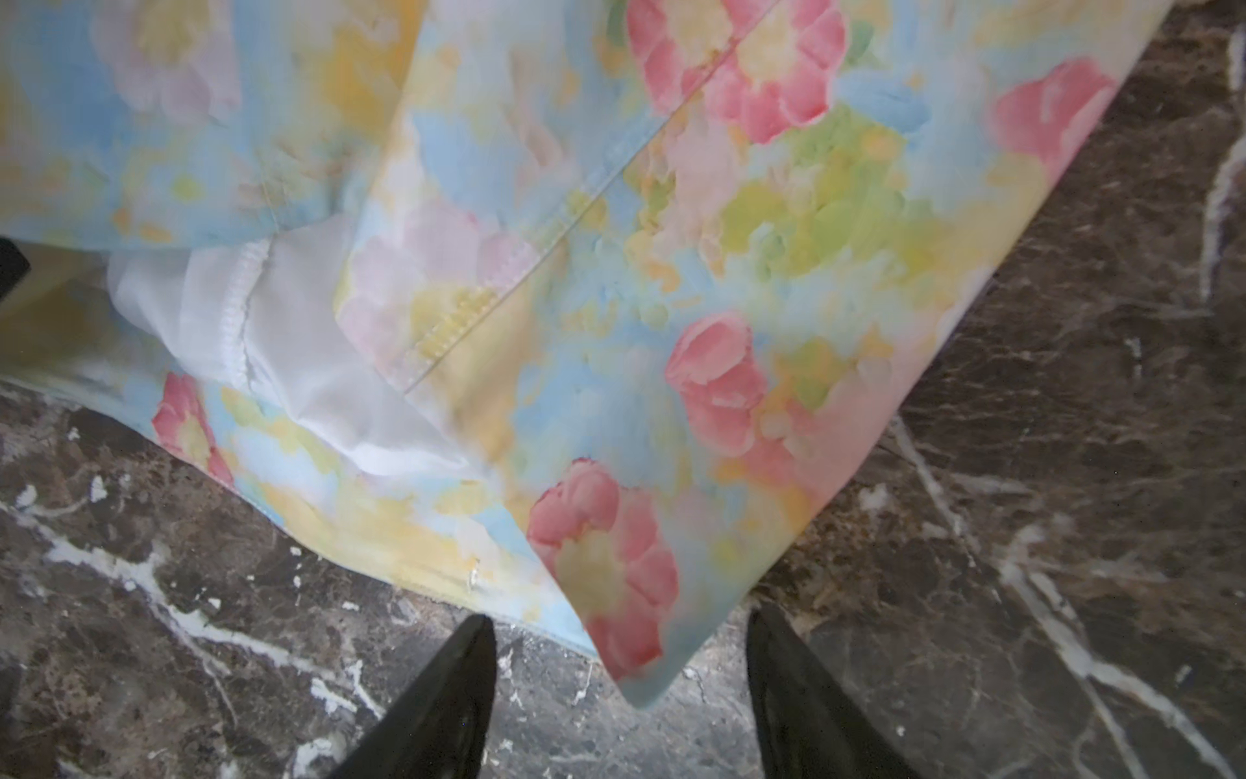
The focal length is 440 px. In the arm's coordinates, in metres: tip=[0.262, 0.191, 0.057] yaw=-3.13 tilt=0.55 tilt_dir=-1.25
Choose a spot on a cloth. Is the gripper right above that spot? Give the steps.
Cloth: at (685, 215)
Where the gripper would land: (636, 600)
Offset right in the image ≈ 0.012 m
Offset up in the image ≈ 0.099 m
Image right, in the arm's axes = (cos(yaw), sin(yaw)) = (cos(-3.13), sin(-3.13)) = (-1.000, -0.012)
Image up, in the arm's axes = (-sin(yaw), cos(yaw)) = (0.012, -1.000)
Move = offset right · image right + offset up · image up = 0.012 · (-1.000, -0.012) + 0.099 · (0.012, -1.000) = (-0.011, -0.099) m
Goal = tip + move = (0.262, 0.191) + (-0.011, -0.099) = (0.251, 0.092) m
Distance to move = √((-0.011)² + (-0.099)²) = 0.100 m
Lined up (within 0.02 m)? 0.100 ≥ 0.02, so no
